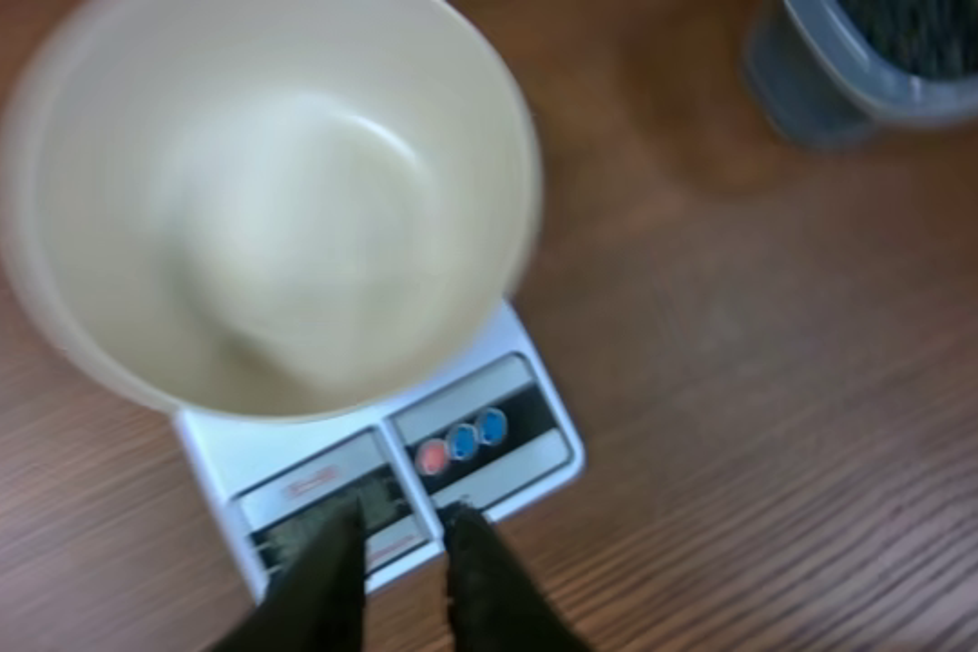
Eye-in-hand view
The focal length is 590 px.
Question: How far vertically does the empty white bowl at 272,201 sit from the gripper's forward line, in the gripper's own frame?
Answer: According to the wrist camera, the empty white bowl at 272,201 sits relative to the claw's center line at 0.9 cm up.

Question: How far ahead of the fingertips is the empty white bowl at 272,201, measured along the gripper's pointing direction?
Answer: Measured along the approach axis, the fingertips are short of the empty white bowl at 272,201 by 18.2 cm.

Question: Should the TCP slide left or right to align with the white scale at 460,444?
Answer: Relative to the end effector, the white scale at 460,444 falls on the right.

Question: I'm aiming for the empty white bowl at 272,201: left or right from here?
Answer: In the photo, the empty white bowl at 272,201 is found to the left of the gripper.

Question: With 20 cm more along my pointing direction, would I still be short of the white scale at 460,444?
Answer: nope

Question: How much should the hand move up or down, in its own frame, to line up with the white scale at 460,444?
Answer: For the arm to point straight at the white scale at 460,444, its up/down shift in the gripper frame is 8.8 cm down.

